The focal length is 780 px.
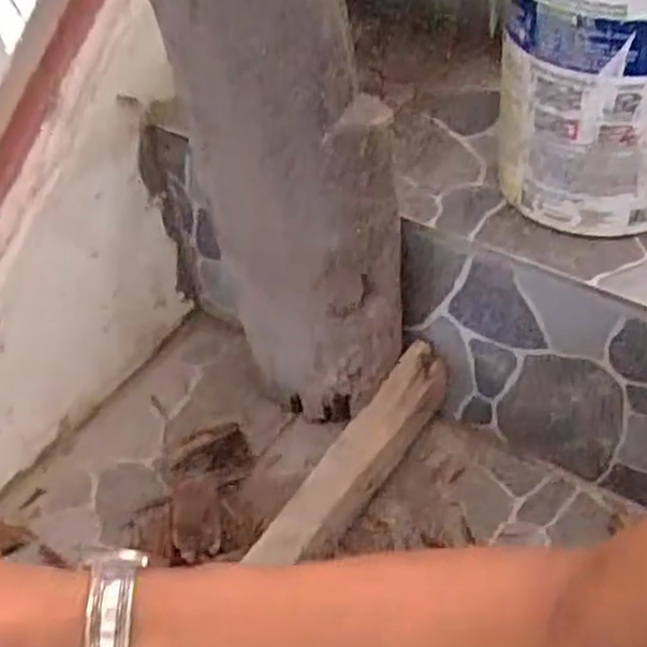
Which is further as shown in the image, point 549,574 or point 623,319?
point 623,319

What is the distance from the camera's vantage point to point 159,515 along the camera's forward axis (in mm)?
707

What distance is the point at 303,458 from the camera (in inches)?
29.84

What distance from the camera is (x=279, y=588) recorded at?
0.372 m

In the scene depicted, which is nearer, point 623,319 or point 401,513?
point 623,319

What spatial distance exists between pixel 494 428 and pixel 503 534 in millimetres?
110

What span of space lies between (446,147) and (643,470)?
1.113 ft

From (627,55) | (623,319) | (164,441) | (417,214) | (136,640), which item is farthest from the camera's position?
(164,441)

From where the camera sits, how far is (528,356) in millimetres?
650

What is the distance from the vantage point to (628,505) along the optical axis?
2.213ft

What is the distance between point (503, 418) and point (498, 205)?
8.02 inches

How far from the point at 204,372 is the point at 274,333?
152mm

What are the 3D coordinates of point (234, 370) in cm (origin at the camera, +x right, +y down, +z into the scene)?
(-9.0, 5.3, 85.0)

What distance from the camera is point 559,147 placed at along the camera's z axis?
568 millimetres

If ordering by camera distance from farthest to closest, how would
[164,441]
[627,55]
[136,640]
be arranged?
1. [164,441]
2. [627,55]
3. [136,640]

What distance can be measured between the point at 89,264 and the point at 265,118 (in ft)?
1.006

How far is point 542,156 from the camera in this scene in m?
0.581

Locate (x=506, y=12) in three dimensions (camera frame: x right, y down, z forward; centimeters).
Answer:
(13.4, -22.1, 57.5)

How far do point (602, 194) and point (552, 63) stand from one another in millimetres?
103

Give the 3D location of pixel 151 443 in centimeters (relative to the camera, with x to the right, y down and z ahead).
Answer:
(-16.4, 12.1, 79.5)

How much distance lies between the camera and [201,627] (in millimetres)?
360

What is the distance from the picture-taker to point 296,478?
2.456 ft
